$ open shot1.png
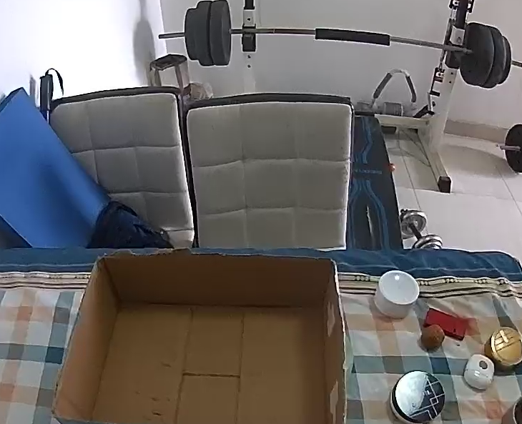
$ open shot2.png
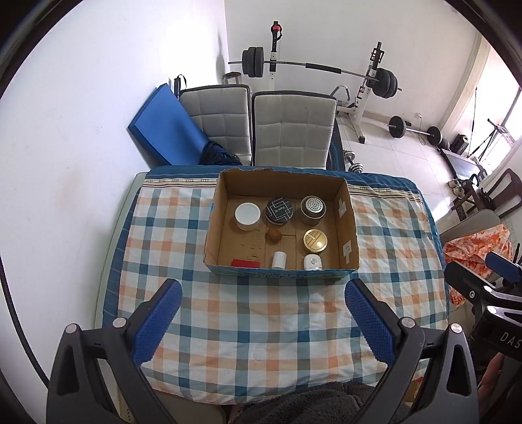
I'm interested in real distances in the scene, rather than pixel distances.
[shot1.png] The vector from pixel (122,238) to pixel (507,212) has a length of 180.9 cm.
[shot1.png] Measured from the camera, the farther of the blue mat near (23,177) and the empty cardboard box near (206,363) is the blue mat.
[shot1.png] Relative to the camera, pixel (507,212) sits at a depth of 196.6 cm.
